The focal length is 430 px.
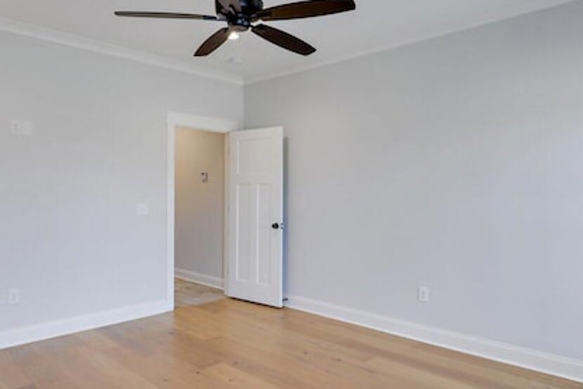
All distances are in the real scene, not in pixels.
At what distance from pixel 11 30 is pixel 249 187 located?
9.01 ft

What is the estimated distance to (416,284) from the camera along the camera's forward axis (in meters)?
3.92

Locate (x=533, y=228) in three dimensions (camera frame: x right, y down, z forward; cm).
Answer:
(185, 26, 331)

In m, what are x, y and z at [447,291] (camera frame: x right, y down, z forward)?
(1.36, 0.86, 3.73)

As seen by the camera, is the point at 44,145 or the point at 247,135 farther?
the point at 247,135

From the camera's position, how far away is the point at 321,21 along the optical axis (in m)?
3.61

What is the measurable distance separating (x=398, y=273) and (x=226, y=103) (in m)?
2.92

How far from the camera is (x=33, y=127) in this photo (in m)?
3.73

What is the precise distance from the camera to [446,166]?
379cm

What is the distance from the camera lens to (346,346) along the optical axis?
12.1 ft

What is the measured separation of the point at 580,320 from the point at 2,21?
509 cm

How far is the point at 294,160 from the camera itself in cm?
496

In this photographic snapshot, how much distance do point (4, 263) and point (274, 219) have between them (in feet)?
8.63

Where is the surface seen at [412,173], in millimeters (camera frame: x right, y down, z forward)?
(1118, -189, 3995)

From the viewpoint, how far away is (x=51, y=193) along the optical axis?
3829 millimetres

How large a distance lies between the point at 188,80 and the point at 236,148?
0.95 metres

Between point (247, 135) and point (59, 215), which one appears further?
point (247, 135)

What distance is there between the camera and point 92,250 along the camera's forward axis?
4090 millimetres

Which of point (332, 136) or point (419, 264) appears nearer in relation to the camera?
point (419, 264)

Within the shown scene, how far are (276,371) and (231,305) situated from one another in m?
1.93

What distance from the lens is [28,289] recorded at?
12.0ft
